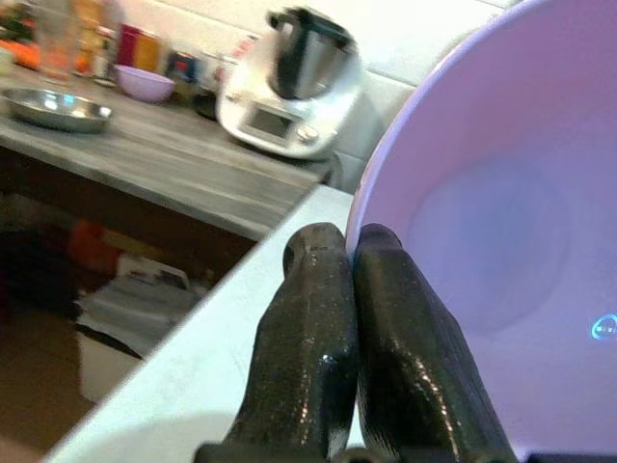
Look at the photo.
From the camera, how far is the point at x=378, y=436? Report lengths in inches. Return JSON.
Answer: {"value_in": 2.5}
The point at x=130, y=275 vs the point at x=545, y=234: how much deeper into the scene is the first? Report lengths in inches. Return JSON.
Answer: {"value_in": 36.8}
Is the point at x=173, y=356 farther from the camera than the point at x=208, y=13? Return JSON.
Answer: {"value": false}
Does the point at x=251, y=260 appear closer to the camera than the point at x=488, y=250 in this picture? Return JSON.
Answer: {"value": false}
